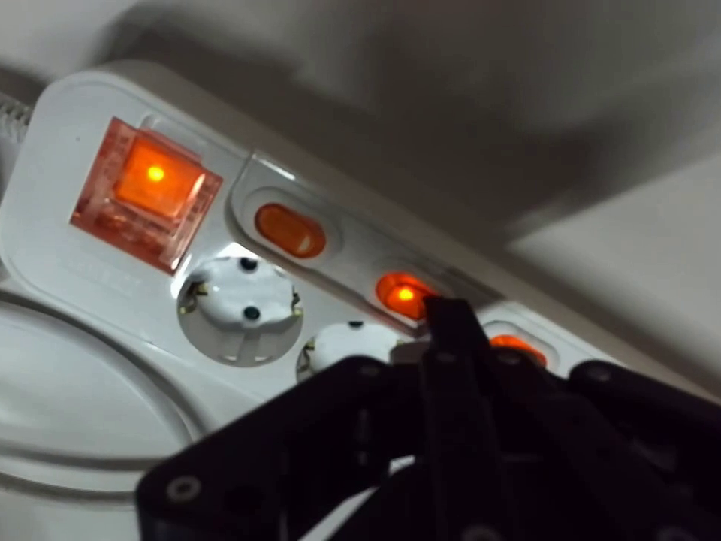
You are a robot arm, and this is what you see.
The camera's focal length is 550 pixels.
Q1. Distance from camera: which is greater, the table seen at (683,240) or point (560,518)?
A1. The table seen at (683,240) is deeper.

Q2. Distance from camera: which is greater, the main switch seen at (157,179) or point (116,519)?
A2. The main switch seen at (157,179) is deeper.

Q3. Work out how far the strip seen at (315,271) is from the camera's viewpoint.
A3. Somewhere near 16.8 cm.

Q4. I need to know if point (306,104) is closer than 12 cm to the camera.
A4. No

